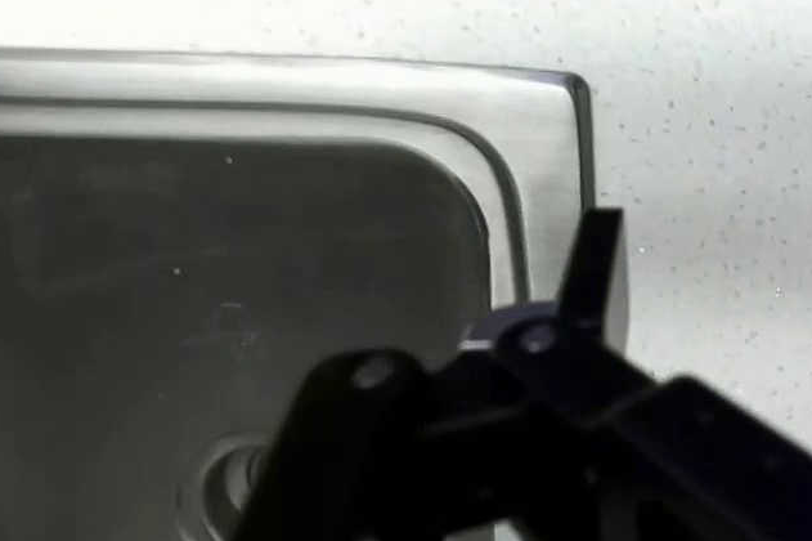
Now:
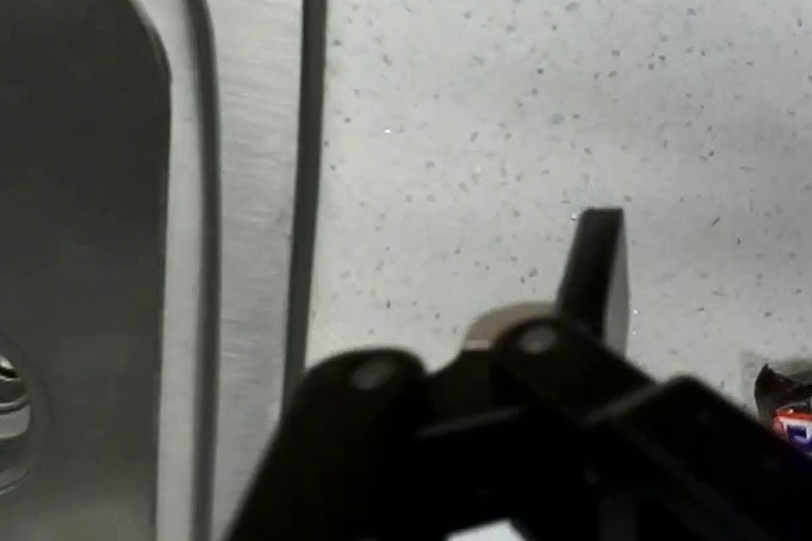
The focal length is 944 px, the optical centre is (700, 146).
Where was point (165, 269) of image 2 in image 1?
hidden
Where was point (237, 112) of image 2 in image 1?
[537, 252]
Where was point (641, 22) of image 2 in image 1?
[810, 148]
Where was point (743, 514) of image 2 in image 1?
on the gripper
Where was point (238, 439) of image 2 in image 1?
hidden
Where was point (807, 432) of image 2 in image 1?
out of view
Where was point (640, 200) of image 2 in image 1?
out of view
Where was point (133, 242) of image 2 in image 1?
hidden
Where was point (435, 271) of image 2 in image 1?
[682, 343]
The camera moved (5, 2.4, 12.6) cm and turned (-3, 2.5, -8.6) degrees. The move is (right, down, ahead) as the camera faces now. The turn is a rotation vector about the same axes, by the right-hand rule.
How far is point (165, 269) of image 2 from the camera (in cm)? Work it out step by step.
Same point in image 1: hidden, so can't triangulate
Depth ≈ 32.0 cm
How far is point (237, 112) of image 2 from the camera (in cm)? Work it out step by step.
Same point in image 1: (537, 252)
Lens distortion: small
With the camera's turn undone = (537, 252) rotated by (3, -2.5, 8.6) degrees = (485, 174)
Disparity in x = 485 - 237 = 248 px
Pixels from centre = 485 - 700 = -215 px
Depth = (focal length · move right - pixels from centre · move ahead) / disparity = (944 · 5 - (-215) · 12.6) / 248 = (4720 - (-2709)) / 248 = 7429 / 248 = 30.0 cm
